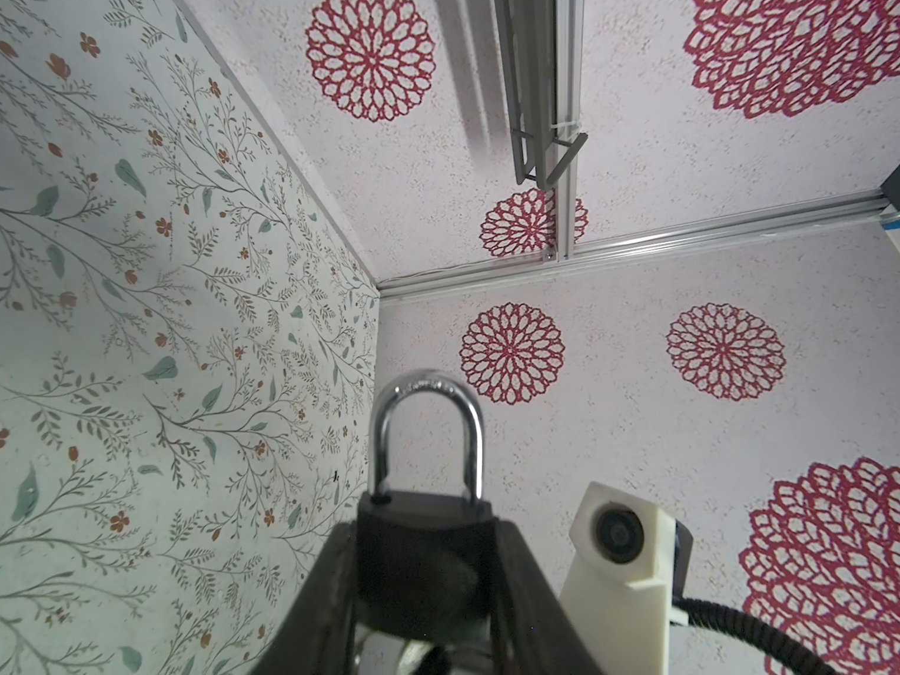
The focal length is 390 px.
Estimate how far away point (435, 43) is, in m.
0.51
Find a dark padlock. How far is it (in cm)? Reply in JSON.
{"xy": [424, 536], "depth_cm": 8.2}
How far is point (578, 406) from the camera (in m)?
0.71
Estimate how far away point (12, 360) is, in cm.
25.3
